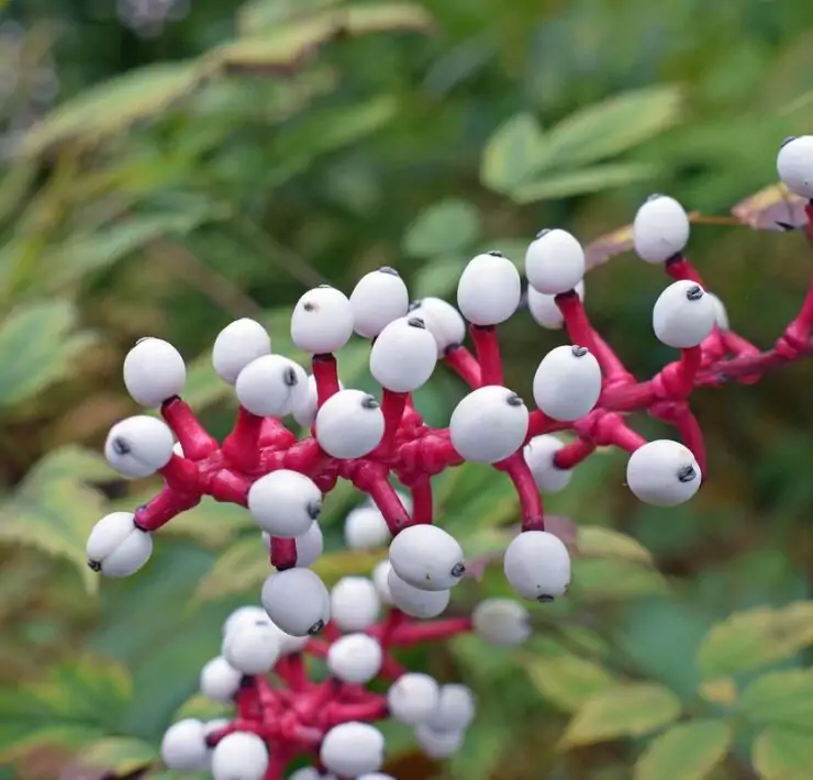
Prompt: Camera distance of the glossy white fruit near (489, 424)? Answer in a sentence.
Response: The distance between the lens and the glossy white fruit near (489, 424) is 15.8 centimeters.

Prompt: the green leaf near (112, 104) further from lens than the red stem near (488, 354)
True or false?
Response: True

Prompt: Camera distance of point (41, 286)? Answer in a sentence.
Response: Looking through the camera, point (41, 286) is about 29.4 centimeters away.

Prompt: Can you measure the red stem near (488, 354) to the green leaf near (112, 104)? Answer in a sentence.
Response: The green leaf near (112, 104) lies at a distance from the red stem near (488, 354) of about 15.2 centimeters.

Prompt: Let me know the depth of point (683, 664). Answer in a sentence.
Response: Measured from the camera, point (683, 664) is 26.6 centimeters away.

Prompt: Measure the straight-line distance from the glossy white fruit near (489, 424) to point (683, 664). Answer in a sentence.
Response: Going straight from the glossy white fruit near (489, 424) to point (683, 664) covers 12.4 centimeters.

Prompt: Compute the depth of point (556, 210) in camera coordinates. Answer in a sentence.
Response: In this image, the depth of point (556, 210) is roughly 35.2 centimeters.

